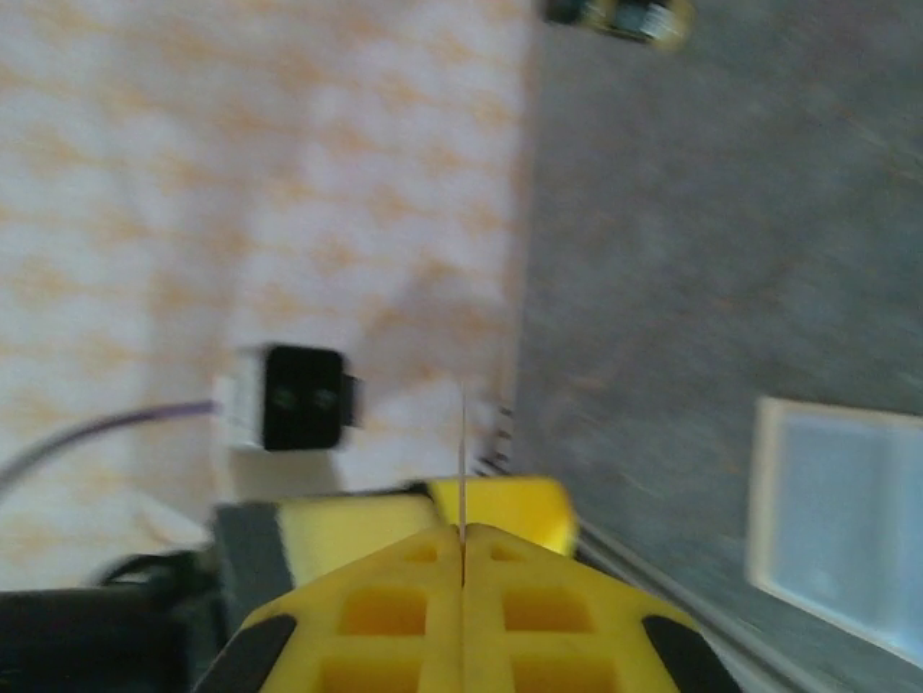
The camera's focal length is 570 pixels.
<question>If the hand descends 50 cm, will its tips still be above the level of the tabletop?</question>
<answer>No.</answer>
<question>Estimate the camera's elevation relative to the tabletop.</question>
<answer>Around 26.5 cm.</answer>
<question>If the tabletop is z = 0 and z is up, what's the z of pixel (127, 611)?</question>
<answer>Around 31.5 cm.</answer>
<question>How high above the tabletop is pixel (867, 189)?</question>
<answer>Around 0.0 cm.</answer>
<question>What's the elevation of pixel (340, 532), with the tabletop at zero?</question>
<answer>Around 24.9 cm.</answer>
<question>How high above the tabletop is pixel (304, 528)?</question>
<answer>Around 25.7 cm.</answer>
